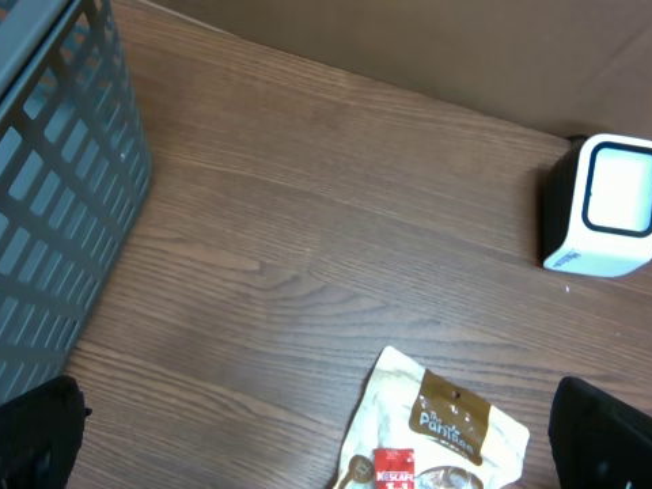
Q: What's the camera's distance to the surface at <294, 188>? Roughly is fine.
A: approximately 47 cm
